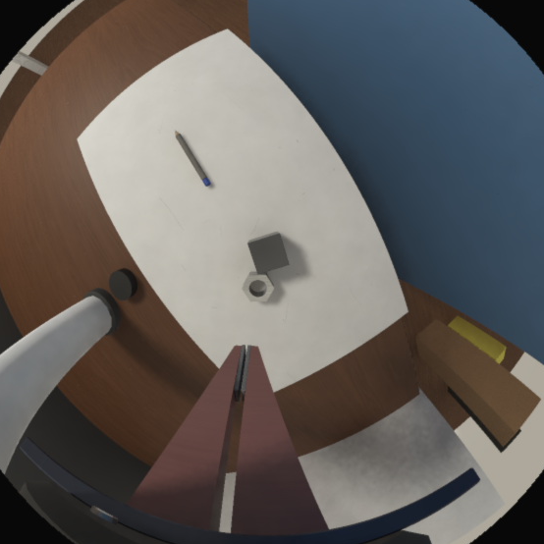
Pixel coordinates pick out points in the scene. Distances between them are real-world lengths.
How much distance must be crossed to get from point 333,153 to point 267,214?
13.4cm

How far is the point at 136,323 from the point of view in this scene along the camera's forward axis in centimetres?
31.4

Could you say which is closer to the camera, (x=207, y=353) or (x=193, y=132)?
(x=193, y=132)

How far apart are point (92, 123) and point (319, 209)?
44.7 cm

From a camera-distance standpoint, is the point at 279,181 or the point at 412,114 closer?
the point at 279,181

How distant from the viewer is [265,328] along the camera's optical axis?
32.2 centimetres

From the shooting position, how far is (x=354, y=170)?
0.77m

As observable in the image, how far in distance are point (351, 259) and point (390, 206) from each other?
569mm

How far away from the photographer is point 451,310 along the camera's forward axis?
46.44 inches

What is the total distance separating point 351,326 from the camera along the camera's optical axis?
0.33m

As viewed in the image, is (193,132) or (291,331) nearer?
(193,132)

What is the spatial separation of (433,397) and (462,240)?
212.2cm

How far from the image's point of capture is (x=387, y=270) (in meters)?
0.31

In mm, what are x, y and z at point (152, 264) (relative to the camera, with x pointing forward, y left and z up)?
(287, 185, 11)

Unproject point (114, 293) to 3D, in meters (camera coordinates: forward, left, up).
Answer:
(0.278, 0.262, -0.035)

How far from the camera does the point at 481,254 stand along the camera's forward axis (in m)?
0.35

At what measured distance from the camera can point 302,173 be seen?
26.7 cm
